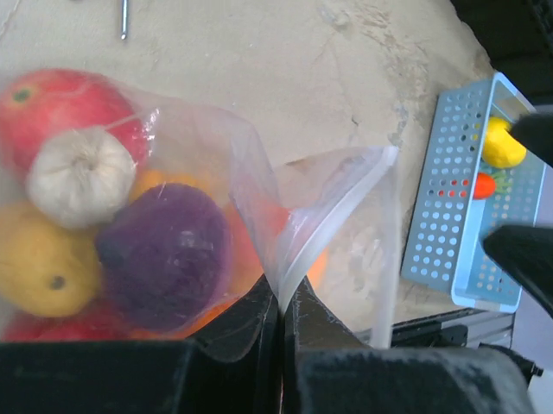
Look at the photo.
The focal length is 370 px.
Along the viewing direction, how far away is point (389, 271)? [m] The depth is 0.482 meters.
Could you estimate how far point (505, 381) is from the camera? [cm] I'd say 3.0 centimeters.
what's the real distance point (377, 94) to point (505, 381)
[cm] About 45.2 centimeters.
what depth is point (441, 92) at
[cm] Maybe 51.5 centimeters.
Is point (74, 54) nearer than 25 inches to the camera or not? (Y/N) Y
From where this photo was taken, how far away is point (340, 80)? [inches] It's roughly 16.1 inches from the lens.
